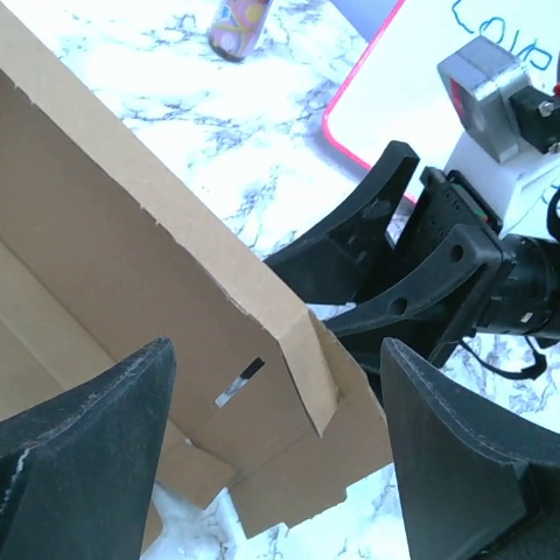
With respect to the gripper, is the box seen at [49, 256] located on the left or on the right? Left.
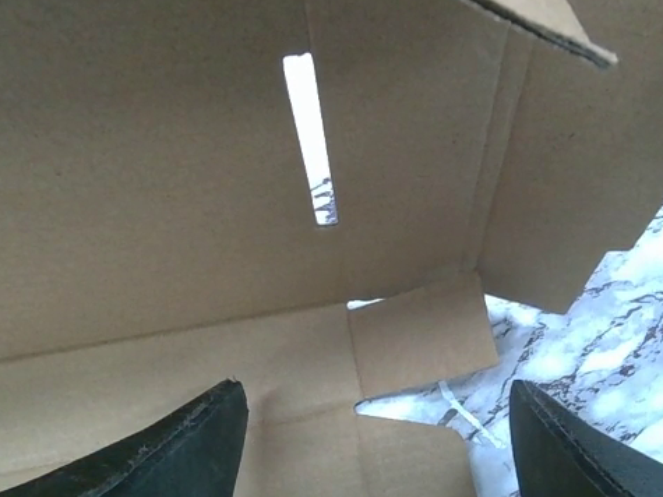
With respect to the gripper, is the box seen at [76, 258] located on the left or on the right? Left.
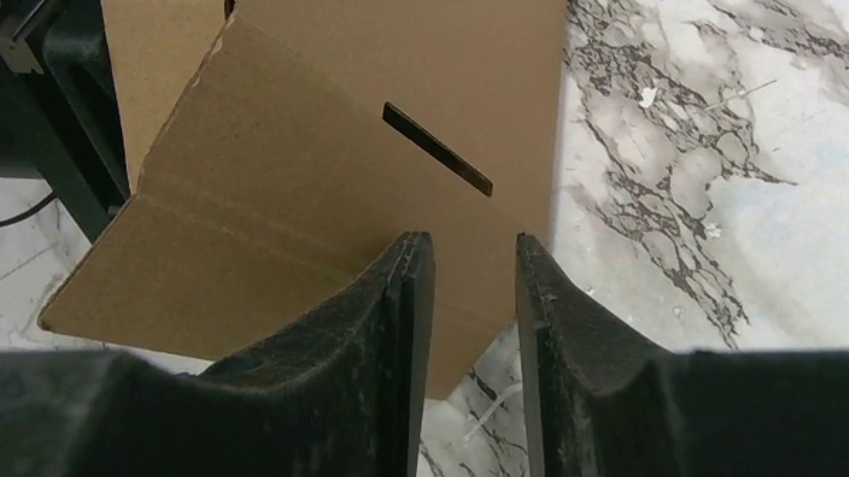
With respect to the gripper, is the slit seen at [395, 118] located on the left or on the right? Left.
